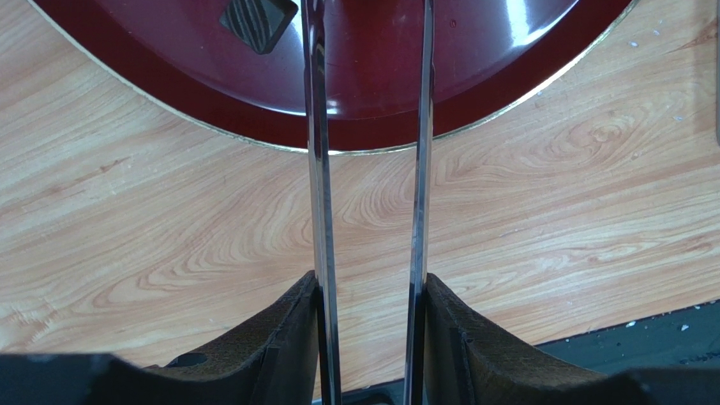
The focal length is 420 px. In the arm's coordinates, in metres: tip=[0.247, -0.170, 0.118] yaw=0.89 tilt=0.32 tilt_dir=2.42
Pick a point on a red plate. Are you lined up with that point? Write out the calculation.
Red plate: pixel (510, 38)
Spot straight below the gripper: (370, 163)
Offset right in the image ≈ 0.068 m
Offset up in the image ≈ 0.068 m
Image right, in the arm's axes = (cos(yaw), sin(yaw)) = (cos(0.89), sin(0.89)) = (0.629, 0.777)
Image up, in the arm's axes = (-sin(yaw), cos(yaw)) = (-0.777, 0.629)
Move = offset right × image right + offset up × image up = 0.068 × (0.629, 0.777) + 0.068 × (-0.777, 0.629) = (-0.010, 0.096) m
New position = tip + move = (0.247, -0.170) + (-0.010, 0.096) = (0.237, -0.074) m
Distance to move = √((-0.010)² + 0.096²) = 0.097 m
Lined up (within 0.02 m)? 0.097 ≥ 0.02, so no
